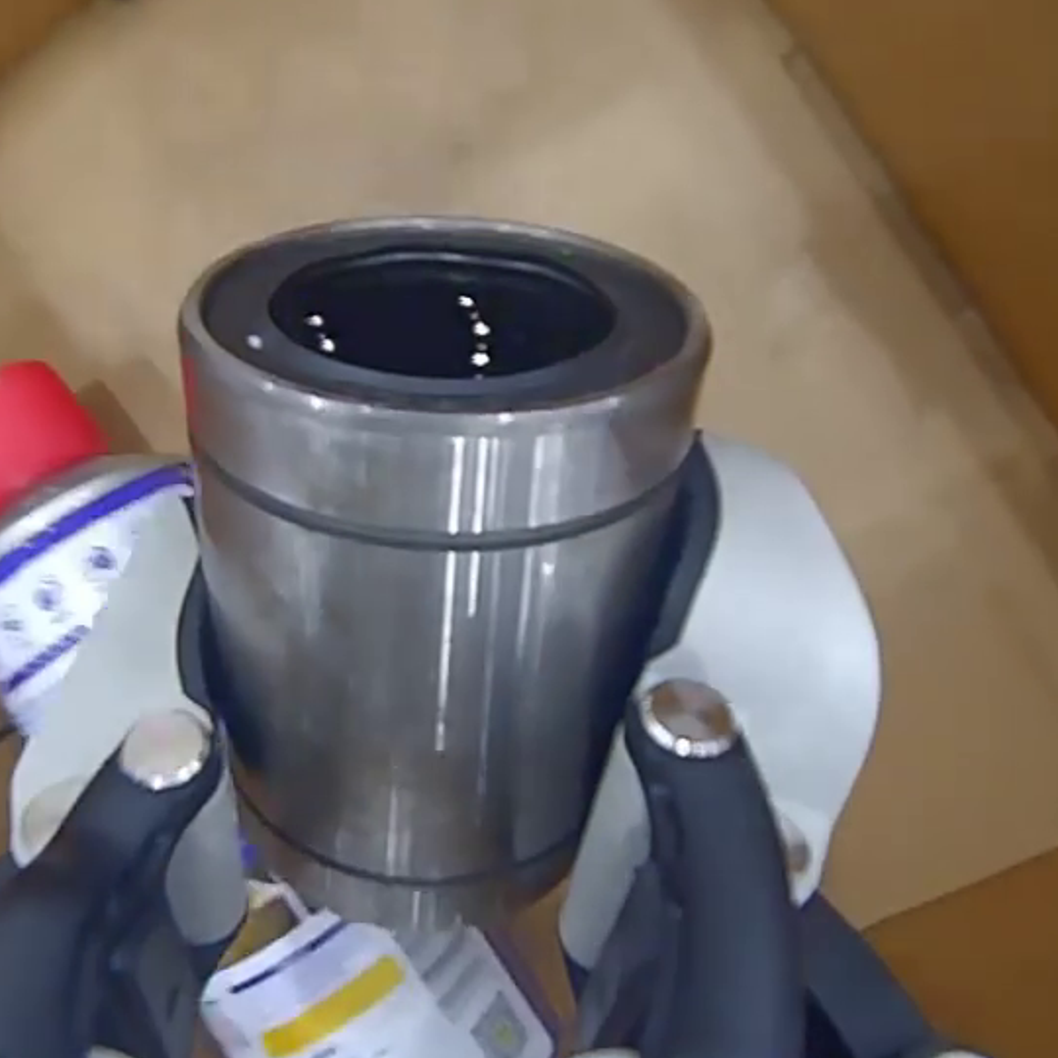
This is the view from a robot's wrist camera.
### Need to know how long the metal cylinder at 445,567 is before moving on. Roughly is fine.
close to 80 mm

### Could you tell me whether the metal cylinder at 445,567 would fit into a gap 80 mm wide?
yes

